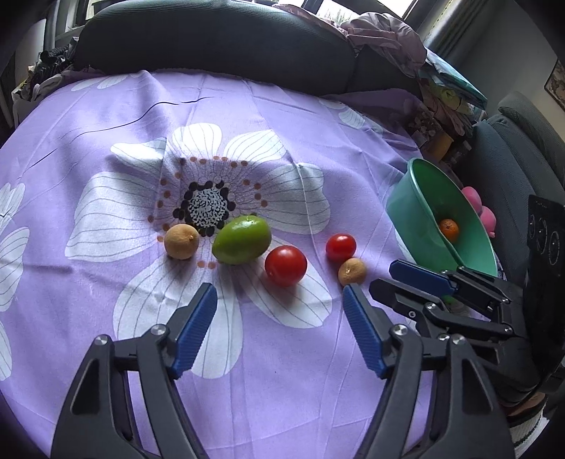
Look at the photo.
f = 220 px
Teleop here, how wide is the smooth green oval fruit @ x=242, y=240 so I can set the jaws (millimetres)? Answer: 45 mm
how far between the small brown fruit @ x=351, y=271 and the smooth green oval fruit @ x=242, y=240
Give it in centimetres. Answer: 9.4 cm
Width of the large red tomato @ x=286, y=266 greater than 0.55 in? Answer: yes
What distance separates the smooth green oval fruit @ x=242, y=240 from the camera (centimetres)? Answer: 15.0 cm
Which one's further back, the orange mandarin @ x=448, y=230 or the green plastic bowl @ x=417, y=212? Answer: the orange mandarin
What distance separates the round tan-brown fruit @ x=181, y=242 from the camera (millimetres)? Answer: 137 mm
